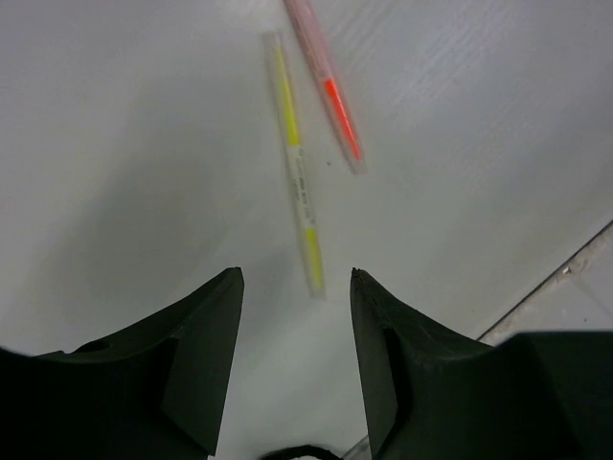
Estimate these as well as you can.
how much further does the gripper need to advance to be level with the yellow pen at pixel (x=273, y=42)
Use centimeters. It's 9.7 centimeters.
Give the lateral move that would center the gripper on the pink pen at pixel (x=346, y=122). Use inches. Probably 1.0 inches to the right.
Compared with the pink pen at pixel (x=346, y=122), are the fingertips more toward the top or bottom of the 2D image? The fingertips are closer to the bottom edge than the pink pen at pixel (x=346, y=122).
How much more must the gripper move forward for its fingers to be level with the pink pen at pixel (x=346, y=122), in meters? Something like 0.086 meters.
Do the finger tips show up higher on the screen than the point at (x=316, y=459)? Yes.
